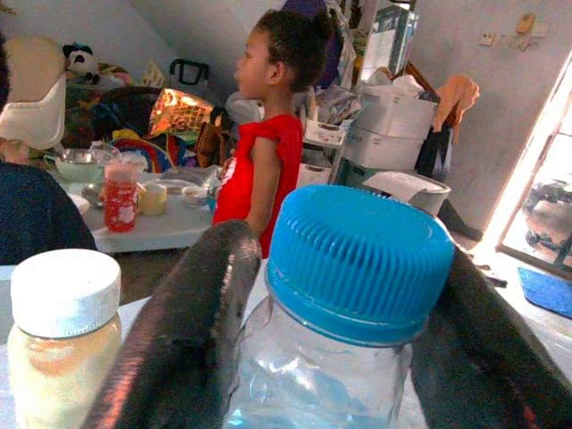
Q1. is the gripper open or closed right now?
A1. Partly open, around the bottle

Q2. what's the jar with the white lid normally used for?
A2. It's normally used to store food, powder or other small contents.

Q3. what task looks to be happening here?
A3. The gripper seems to be grasping or handling a clear capped bottle.

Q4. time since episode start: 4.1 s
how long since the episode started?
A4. It's been 4.1 s since the episode started.

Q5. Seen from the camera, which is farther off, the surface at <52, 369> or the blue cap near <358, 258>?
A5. the surface at <52, 369>

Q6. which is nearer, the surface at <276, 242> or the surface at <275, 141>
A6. the surface at <276, 242>

